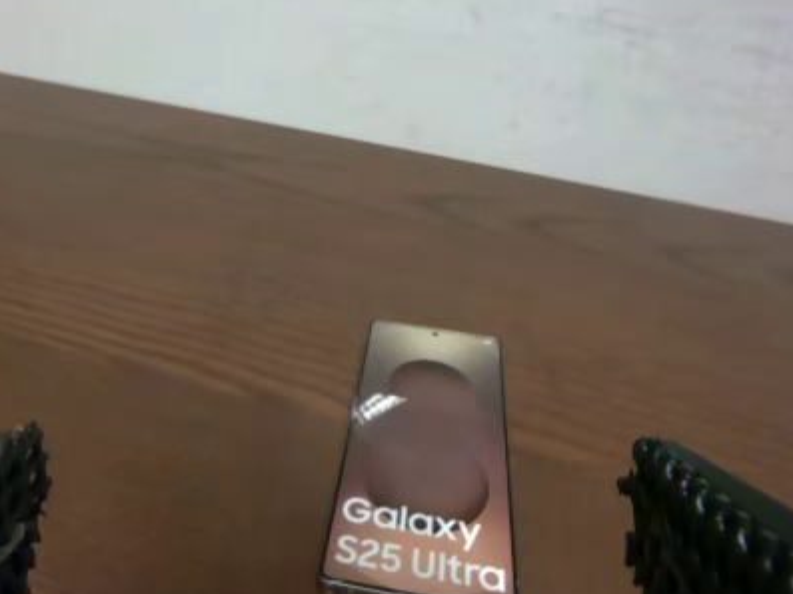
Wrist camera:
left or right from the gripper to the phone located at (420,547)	Right.
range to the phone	26.1 cm.
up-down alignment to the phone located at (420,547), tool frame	15.2 cm down.
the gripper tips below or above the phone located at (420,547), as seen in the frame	Above.
